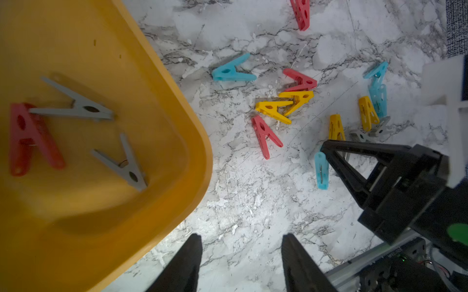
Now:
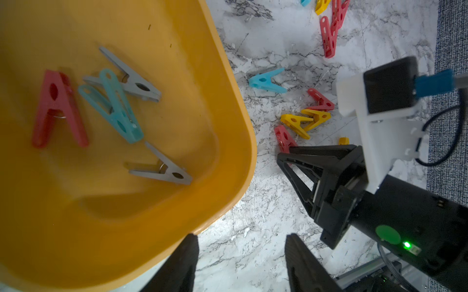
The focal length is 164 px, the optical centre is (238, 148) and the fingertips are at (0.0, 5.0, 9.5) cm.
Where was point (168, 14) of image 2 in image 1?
[108, 25]
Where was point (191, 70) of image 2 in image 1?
[145, 77]
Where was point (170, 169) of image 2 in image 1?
[127, 178]
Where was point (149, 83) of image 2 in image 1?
[98, 103]
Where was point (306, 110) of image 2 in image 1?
[283, 93]
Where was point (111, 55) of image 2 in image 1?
[55, 84]
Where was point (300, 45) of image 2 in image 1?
[268, 23]
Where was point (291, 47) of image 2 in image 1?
[257, 28]
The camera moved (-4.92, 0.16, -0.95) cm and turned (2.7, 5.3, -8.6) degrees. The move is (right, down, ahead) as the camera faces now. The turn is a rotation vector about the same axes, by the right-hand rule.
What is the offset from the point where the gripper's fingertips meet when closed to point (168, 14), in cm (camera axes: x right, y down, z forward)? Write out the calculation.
Match in image 1: (108, 25)
Lens distortion: small
Without the rotation = (108, 25) rotated by (-2.7, -5.3, 8.6) degrees = (108, 8)
Disparity in x = 108 - 168 = -60 px
Pixels from centre = 108 - 238 = -130 px
Depth = (focal length * move right - pixels from centre * move ahead) / disparity = (164 * (-4.92) - (-130) * (-0.95)) / (-60) = (-806.88 - 123.5) / (-60) = -930.38 / (-60) = 15.5 cm
Right of the camera ~ -6.6 cm
Down from the camera ~ -11.9 cm
From the fingertips = (right, down, depth) - fingertips = (-6.6, -11.9, 15.5) - (0.0, 5.0, 9.5) = (-6.6, -16.9, 6.0) cm
Between the fingers? no
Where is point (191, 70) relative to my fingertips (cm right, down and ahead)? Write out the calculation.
Match in image 1: (145, 77)
Lens distortion: small
Without the rotation = (145, 77) rotated by (-2.7, -5.3, 8.6) degrees = (138, 68)
Disparity in x = 138 - 191 = -53 px
Pixels from centre = 138 - 238 = -100 px
Depth = (focal length * move right - pixels from centre * move ahead) / disparity = (164 * (-4.92) - (-100) * (-0.95)) / (-53) = (-806.88 - 95) / (-53) = -901.88 / (-53) = 17.0 cm
Right of the camera ~ -4.8 cm
Down from the camera ~ -7.7 cm
From the fingertips = (right, down, depth) - fingertips = (-4.8, -7.7, 17.0) - (0.0, 5.0, 9.5) = (-4.8, -12.7, 7.5) cm
Between the fingers? no
